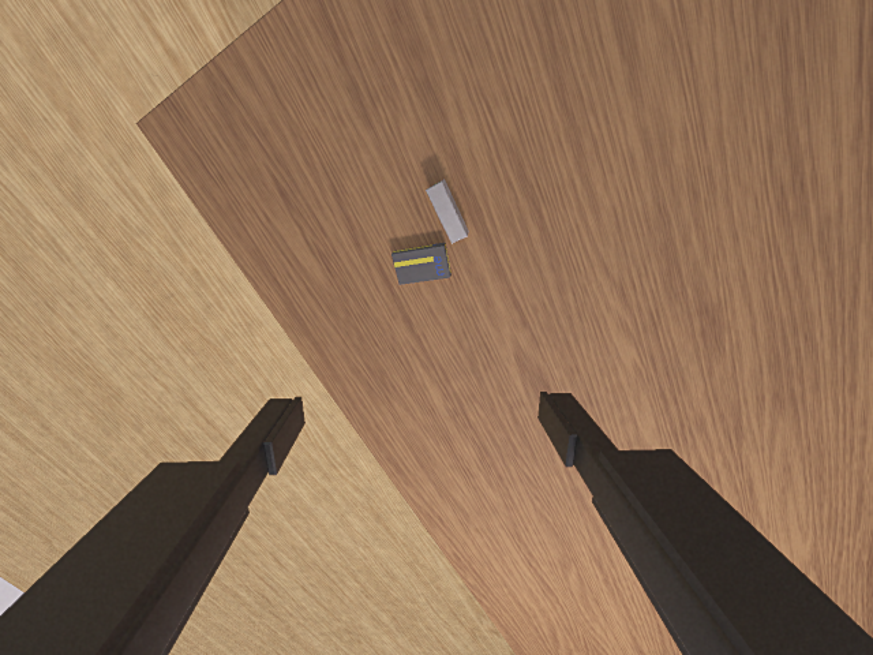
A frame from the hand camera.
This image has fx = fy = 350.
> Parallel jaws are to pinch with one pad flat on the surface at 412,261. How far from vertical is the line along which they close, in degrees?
0
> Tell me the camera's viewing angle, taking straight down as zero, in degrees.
29
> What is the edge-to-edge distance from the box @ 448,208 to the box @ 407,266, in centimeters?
0.9
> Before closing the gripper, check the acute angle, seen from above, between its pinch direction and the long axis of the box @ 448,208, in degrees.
62
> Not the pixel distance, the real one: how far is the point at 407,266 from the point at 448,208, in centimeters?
7.5
